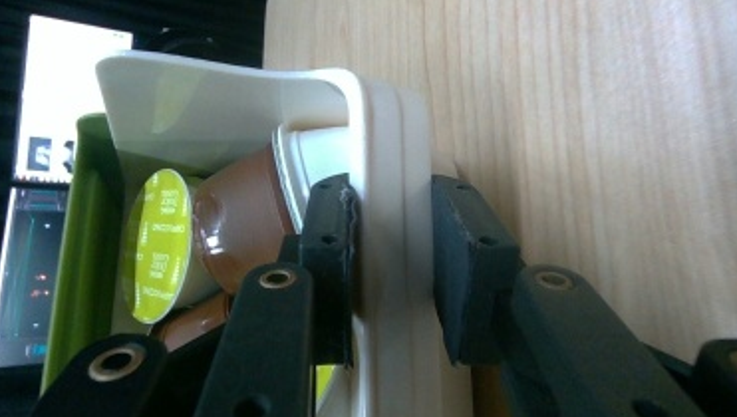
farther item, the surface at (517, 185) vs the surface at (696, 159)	surface at (517, 185)
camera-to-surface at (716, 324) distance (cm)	8.7
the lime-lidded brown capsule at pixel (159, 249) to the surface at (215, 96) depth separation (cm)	3.2
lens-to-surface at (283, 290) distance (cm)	6.5
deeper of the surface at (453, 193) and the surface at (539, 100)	surface at (539, 100)
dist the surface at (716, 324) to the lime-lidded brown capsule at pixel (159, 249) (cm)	14.0
